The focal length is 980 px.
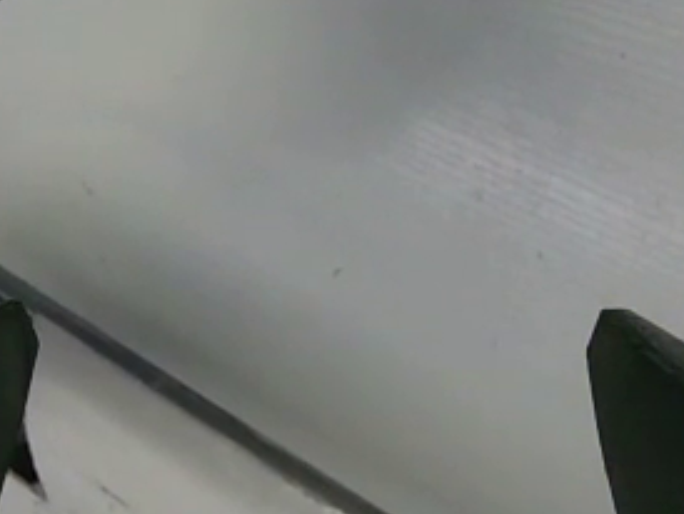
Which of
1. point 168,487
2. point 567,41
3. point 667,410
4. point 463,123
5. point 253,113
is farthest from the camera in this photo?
point 168,487

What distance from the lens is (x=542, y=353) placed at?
15.03 inches

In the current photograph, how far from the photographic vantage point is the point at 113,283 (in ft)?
1.751

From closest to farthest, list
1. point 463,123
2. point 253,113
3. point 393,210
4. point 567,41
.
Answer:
point 567,41 < point 463,123 < point 393,210 < point 253,113

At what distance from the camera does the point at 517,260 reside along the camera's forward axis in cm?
37.5

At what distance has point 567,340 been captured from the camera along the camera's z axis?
14.70 inches

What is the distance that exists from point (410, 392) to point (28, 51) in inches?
10.65

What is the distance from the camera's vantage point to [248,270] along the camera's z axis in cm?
46.7

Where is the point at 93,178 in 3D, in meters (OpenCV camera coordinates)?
(-0.131, -0.042, 0.515)

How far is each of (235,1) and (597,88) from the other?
16.6 centimetres

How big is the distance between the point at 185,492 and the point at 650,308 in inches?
11.81

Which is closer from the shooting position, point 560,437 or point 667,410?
point 667,410

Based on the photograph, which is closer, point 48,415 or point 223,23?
point 223,23

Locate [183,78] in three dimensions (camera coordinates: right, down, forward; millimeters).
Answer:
(-73, -83, 451)

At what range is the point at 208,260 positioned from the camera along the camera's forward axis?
48.1cm

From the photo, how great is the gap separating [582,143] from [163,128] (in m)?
0.214

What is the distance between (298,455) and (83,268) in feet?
0.533

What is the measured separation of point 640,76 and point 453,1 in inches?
2.95

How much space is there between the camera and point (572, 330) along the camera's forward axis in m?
0.371

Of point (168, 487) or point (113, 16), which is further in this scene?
point (168, 487)

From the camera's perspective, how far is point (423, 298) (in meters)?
0.409

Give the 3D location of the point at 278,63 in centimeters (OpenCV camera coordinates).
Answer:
(-2.7, -8.3, 41.4)

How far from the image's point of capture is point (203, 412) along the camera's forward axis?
0.519 m
